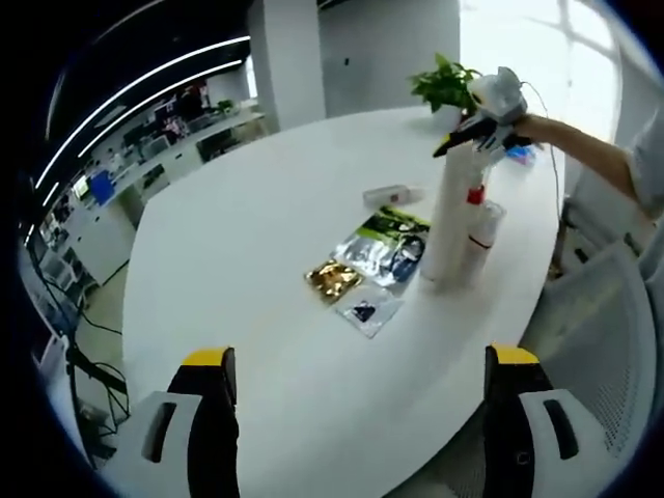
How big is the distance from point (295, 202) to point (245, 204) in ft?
0.428

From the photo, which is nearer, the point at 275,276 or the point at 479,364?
the point at 479,364

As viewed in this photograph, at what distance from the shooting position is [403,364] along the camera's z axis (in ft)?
0.694

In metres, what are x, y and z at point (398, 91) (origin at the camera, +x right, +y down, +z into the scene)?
(0.536, -1.948, 2.047)

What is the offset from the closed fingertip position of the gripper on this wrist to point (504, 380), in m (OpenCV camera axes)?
(0.066, 0.002, -0.060)

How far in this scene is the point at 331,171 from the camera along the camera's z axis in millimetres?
526

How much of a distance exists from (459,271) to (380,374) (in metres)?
0.159

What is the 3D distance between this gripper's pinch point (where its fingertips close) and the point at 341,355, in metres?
0.117

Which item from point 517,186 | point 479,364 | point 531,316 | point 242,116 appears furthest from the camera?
point 242,116

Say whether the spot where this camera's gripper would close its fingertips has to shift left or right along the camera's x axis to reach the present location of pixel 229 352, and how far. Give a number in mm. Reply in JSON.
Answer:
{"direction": "left", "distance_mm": 61}

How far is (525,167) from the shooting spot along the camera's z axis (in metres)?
0.568

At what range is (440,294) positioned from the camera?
0.268 m

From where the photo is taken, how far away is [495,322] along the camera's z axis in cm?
23.0

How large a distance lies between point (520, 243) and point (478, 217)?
0.689ft

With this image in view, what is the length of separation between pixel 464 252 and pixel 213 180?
0.752 m

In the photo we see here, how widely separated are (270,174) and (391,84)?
2.442 m

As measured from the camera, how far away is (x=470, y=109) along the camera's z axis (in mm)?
728

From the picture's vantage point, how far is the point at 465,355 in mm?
208

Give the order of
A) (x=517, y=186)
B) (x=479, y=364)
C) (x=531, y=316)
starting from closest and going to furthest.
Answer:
(x=479, y=364)
(x=531, y=316)
(x=517, y=186)

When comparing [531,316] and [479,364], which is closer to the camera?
[479,364]

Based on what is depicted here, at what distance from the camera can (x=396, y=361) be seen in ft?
0.704

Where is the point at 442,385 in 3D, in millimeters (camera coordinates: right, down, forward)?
(93, 137, 189)

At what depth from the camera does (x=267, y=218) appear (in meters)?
0.407

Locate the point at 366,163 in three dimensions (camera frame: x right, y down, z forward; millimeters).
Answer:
(34, -245, 549)

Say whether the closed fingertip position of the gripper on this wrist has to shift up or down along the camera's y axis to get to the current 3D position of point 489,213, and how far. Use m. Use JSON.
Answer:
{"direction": "up", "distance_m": 0.093}

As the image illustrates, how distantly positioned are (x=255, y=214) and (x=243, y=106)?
4.913 metres

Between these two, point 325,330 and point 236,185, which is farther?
point 236,185
